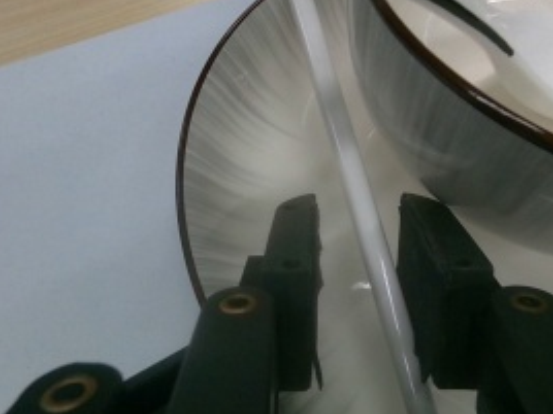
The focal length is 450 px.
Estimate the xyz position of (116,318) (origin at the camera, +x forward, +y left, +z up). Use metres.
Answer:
(0.126, 0.043, -0.030)

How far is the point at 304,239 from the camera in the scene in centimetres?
8.2

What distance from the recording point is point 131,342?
123 millimetres

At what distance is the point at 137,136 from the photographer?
0.153 meters

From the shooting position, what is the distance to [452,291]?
68 mm

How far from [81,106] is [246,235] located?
0.085m

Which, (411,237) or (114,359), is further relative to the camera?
(114,359)

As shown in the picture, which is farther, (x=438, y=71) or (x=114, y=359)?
(x=114, y=359)

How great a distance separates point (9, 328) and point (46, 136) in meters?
0.063

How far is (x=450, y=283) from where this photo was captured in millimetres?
68

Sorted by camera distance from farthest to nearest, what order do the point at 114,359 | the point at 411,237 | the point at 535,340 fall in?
the point at 114,359 > the point at 411,237 > the point at 535,340

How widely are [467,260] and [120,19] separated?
201 mm

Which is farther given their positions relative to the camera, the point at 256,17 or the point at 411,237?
the point at 256,17

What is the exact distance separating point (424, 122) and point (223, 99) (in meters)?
0.065

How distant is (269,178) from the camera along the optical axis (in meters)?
0.130

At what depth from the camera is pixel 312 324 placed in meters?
0.074

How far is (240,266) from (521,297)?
63 millimetres

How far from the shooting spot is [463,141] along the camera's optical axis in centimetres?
7.0

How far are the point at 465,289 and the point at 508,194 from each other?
0.018m

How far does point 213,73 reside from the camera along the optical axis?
0.405 ft

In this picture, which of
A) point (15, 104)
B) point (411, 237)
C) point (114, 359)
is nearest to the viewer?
point (411, 237)

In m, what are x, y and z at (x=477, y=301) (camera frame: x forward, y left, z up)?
(0.069, -0.032, -0.015)

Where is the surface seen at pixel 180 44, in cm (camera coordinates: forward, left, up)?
(17.2, 3.6, 6.1)
